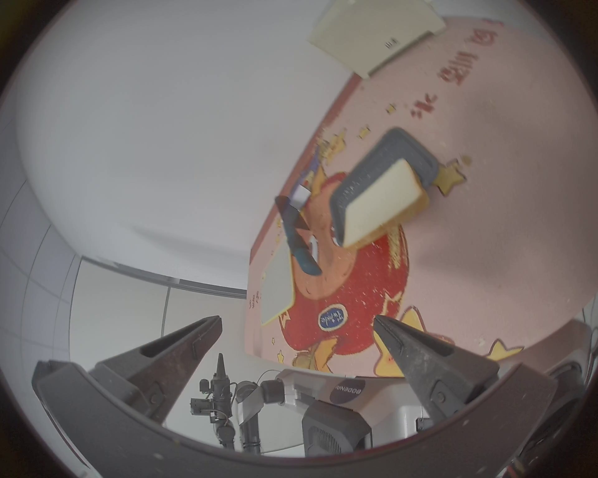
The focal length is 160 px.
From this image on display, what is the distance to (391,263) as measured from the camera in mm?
154

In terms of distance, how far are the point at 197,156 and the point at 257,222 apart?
42.0 cm

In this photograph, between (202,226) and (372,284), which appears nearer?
(372,284)

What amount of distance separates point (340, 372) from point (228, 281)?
59.33 inches

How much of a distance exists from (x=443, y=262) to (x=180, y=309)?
0.937m

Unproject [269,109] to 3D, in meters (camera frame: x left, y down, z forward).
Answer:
(0.084, -0.377, 0.393)

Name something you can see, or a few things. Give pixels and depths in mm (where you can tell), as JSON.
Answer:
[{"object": "small grey plate", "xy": [398, 147], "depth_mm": 159}, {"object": "pale bread slice", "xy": [381, 204], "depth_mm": 153}, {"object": "cream toaster", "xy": [377, 27]}]

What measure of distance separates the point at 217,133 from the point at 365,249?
54.5cm

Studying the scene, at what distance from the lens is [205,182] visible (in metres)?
0.576

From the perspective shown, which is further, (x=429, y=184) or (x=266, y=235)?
(x=266, y=235)

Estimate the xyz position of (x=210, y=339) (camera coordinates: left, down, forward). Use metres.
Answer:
(0.052, 0.060, 0.079)

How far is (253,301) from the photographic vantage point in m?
0.578

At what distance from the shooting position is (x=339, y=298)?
20.8cm

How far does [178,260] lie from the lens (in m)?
1.068

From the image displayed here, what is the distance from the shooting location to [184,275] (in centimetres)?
131.1

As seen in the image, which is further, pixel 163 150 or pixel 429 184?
pixel 163 150

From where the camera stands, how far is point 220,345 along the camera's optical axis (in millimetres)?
708

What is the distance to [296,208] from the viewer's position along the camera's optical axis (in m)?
0.388
